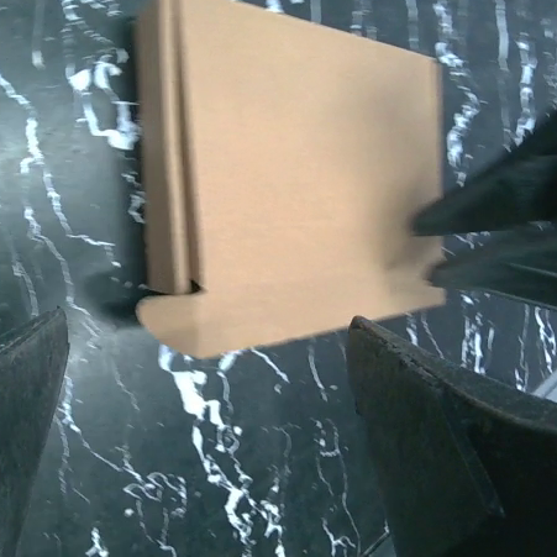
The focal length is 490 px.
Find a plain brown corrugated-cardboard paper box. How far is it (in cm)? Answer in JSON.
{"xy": [290, 140], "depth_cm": 23.3}
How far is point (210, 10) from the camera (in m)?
0.209
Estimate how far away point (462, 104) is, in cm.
38.8
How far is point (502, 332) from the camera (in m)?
0.443
